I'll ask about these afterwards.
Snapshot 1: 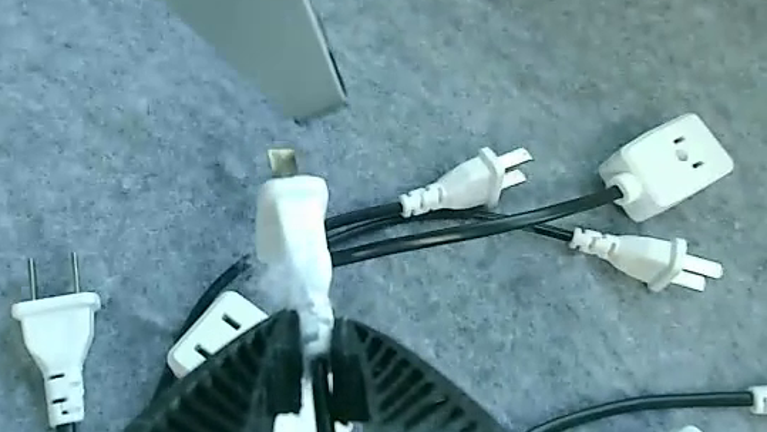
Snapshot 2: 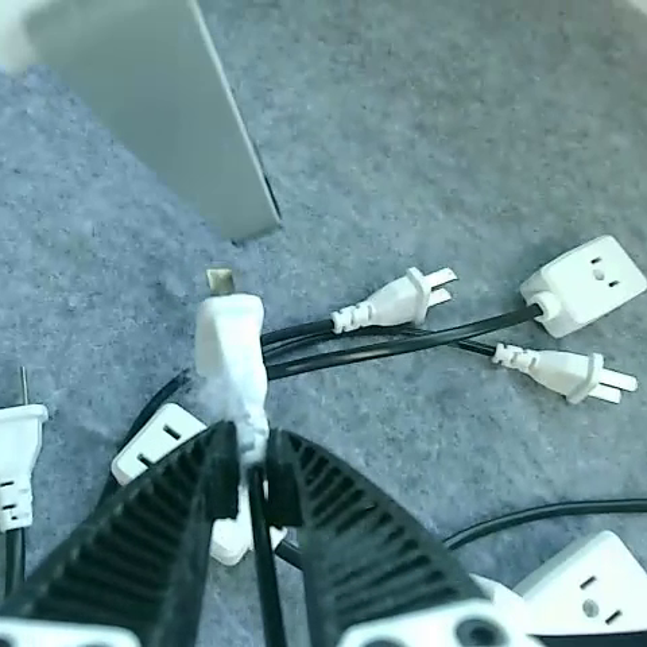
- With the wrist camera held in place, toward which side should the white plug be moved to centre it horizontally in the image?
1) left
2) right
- 1
